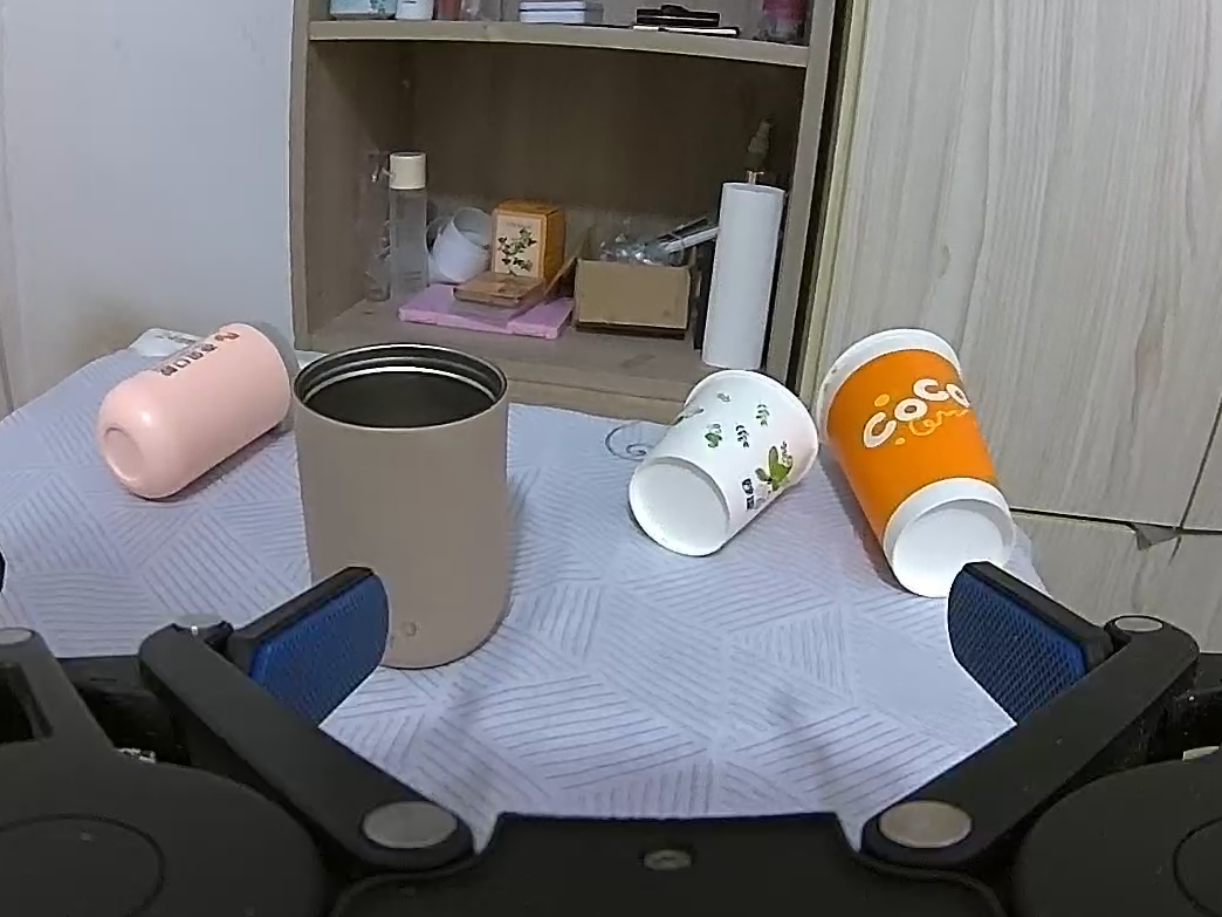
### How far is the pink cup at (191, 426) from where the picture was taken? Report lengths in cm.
38.2 centimetres

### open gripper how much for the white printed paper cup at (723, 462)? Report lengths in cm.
6.0 centimetres

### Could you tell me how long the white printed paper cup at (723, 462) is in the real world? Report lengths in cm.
10.2 centimetres

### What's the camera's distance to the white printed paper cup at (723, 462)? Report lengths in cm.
39.4 centimetres

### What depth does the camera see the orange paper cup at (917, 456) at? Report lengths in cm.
39.8 centimetres

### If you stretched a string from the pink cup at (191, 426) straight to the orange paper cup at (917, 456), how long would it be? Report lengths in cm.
34.9 centimetres

